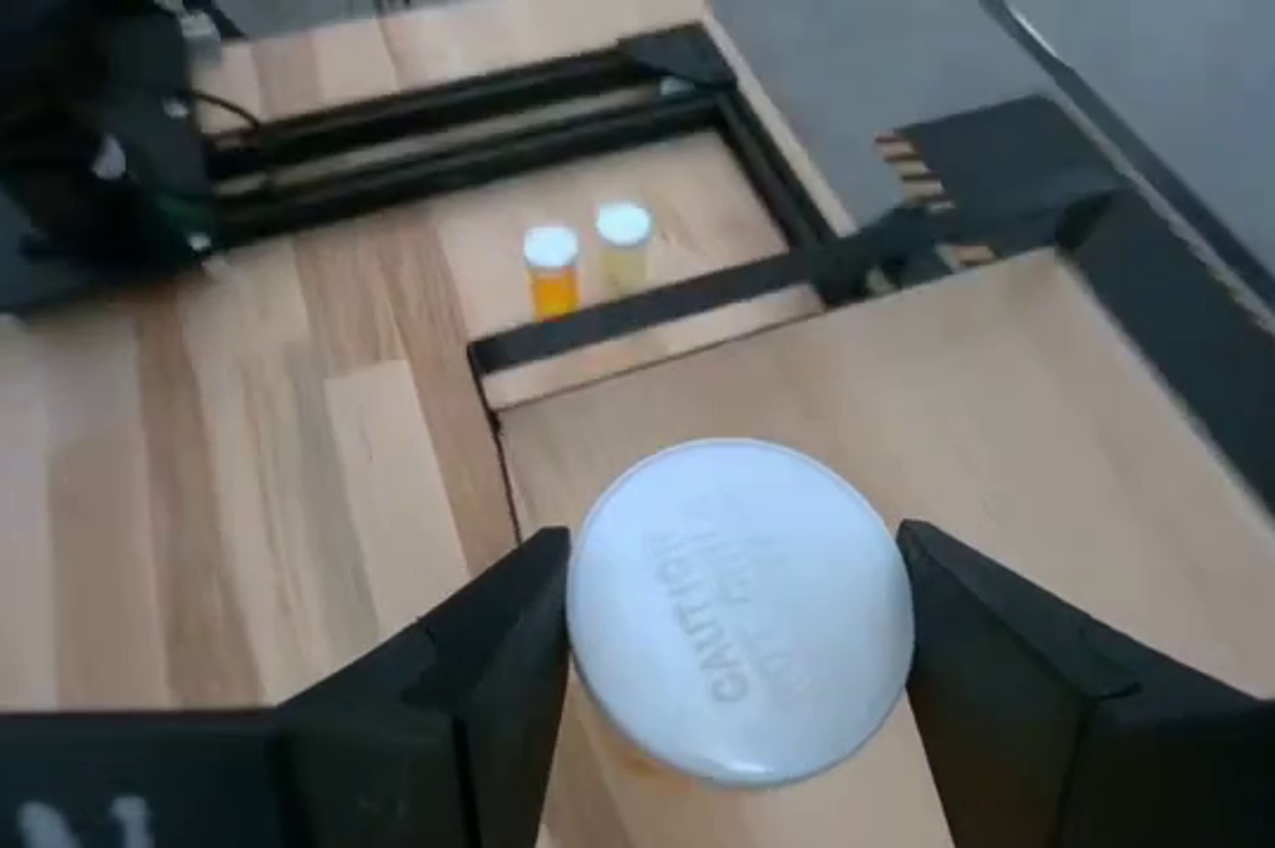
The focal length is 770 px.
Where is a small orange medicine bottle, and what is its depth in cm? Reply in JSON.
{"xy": [550, 247], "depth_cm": 36.8}
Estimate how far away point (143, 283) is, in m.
0.42
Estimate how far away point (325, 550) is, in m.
0.35
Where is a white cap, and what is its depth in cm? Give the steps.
Position in the image: (740, 588)
Endpoints: (740, 439), (740, 785)
Apparent span = 785 - 439 = 346 px
Real span ~ 4.4 cm
Depth = focal length * real span / apparent span = 770 * 4.4 / 346 = 9.8 cm
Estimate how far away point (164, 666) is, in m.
0.33
